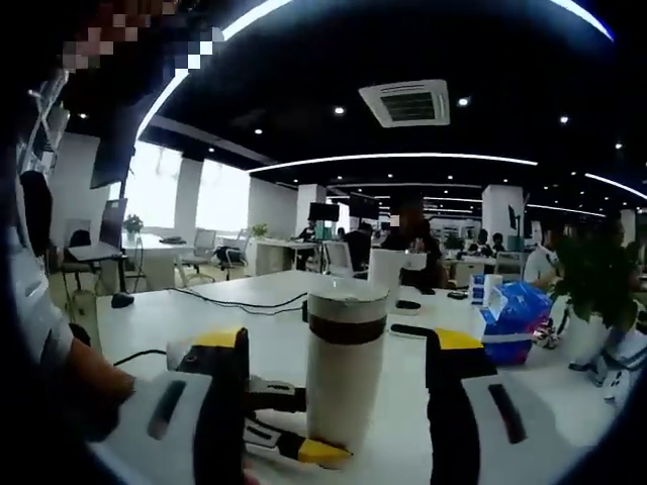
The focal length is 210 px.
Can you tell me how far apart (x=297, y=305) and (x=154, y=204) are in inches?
186.07

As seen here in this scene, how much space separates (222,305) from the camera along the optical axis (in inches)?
23.96

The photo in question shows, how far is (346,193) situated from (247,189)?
115.71 inches

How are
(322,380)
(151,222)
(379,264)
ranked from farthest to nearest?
(151,222) → (379,264) → (322,380)

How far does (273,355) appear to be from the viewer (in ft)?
1.254

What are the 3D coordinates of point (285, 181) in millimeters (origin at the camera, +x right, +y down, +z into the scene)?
(-1554, -1765, 6576)

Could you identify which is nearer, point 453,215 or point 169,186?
point 169,186

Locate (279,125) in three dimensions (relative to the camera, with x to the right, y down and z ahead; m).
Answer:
(-1.037, -2.105, 3.580)

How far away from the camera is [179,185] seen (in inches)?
155.00

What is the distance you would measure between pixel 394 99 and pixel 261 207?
4792 mm

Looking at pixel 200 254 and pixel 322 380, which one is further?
pixel 200 254

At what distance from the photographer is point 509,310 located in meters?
0.288

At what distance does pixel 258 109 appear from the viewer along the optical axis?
3.013 metres

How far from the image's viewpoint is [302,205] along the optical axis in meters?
6.112

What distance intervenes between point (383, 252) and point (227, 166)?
579.3 centimetres

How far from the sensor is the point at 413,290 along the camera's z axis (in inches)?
40.13

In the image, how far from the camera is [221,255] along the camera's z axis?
9.143 ft

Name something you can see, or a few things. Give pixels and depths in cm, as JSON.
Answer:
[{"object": "cup", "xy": [345, 375], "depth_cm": 12.7}]
